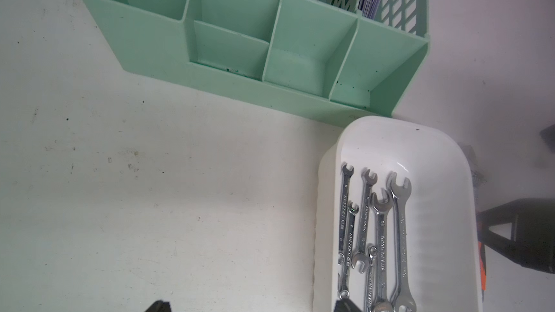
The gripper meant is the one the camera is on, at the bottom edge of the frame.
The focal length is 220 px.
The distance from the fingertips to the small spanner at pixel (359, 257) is 21.8 cm.
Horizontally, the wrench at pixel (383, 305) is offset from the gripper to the right.
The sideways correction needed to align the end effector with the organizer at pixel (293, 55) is 4.8 cm to the right.
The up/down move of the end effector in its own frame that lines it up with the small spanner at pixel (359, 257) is 10.6 cm down.
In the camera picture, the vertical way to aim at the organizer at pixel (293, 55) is up.
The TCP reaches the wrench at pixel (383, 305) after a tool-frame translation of 15.7 cm to the right, 15.2 cm down and 11.2 cm forward.
